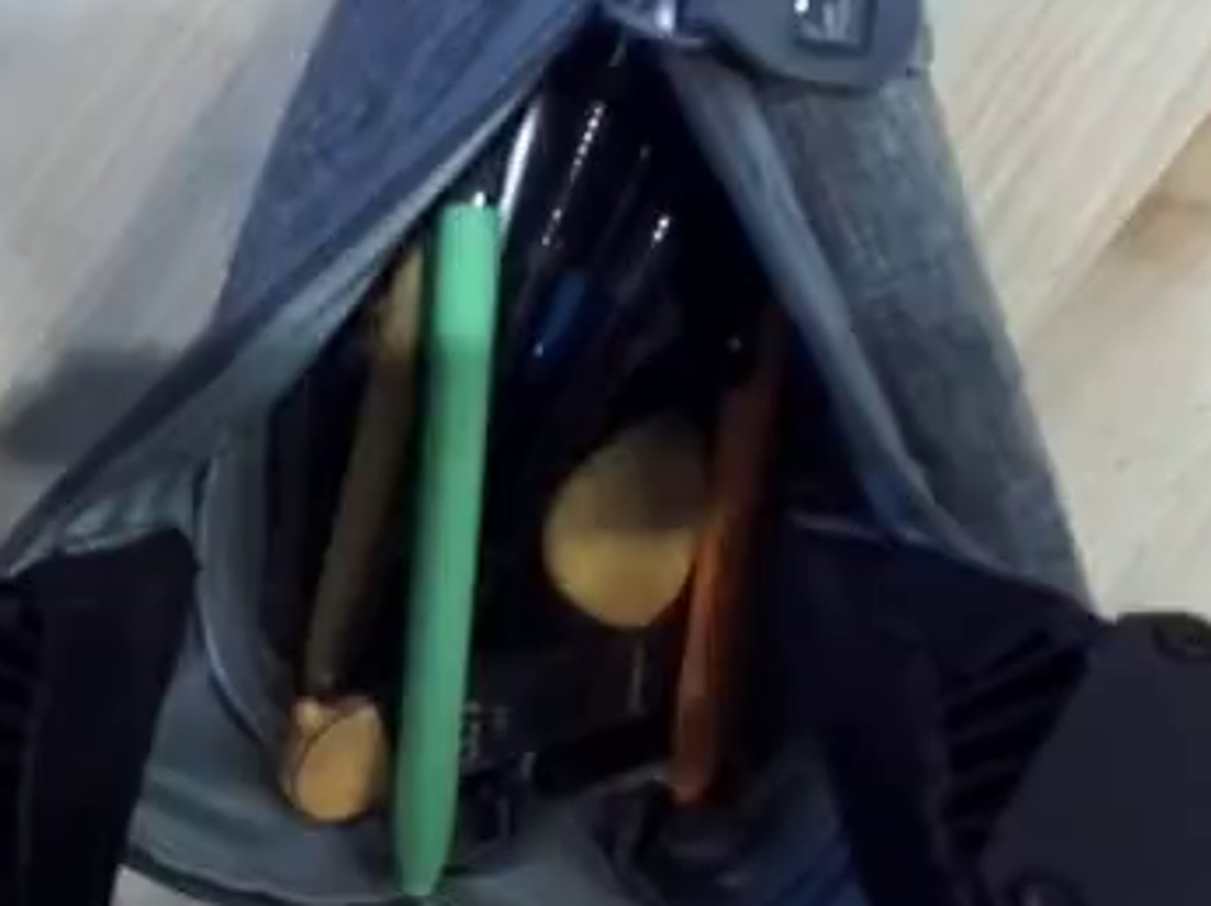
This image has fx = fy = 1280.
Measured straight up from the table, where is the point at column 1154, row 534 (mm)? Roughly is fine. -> Roughly 0 mm
